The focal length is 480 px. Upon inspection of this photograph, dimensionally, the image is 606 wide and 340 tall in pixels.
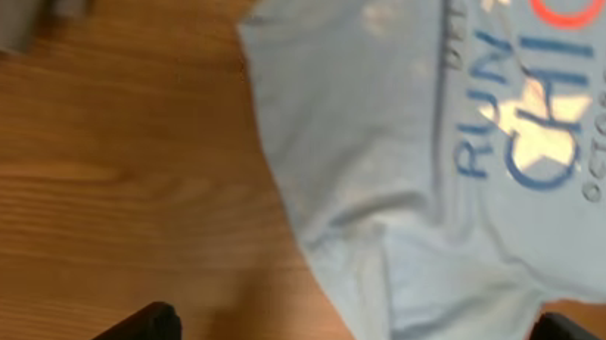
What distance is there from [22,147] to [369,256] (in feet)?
0.878

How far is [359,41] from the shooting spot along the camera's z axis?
12.86 inches

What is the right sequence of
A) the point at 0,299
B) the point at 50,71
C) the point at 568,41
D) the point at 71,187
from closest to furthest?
the point at 568,41 → the point at 50,71 → the point at 71,187 → the point at 0,299

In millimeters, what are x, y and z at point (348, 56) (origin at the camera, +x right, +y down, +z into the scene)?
(33, -79, 330)

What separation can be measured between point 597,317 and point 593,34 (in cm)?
23.8

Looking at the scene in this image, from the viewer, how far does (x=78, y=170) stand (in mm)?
373

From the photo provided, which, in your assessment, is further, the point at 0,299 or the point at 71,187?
the point at 0,299

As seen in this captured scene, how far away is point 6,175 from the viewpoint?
0.379 m

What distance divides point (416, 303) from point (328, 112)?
0.175m

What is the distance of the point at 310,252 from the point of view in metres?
0.377

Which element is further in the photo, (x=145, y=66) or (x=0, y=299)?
(x=0, y=299)

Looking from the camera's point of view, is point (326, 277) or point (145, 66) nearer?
point (145, 66)

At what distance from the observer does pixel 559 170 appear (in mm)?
344

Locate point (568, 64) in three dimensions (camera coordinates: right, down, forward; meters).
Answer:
(0.189, -0.076, 0.319)

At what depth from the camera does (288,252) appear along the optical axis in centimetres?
38.3

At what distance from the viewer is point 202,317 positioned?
0.408 m

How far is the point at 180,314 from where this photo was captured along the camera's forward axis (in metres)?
0.408

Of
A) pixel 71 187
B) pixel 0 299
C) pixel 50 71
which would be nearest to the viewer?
pixel 50 71

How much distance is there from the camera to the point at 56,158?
37.2 cm

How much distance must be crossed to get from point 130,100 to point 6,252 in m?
0.163

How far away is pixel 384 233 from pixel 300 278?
0.260 ft

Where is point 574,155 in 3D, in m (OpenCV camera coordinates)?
(0.205, -0.011, 0.340)

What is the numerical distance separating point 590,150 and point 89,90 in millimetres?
368
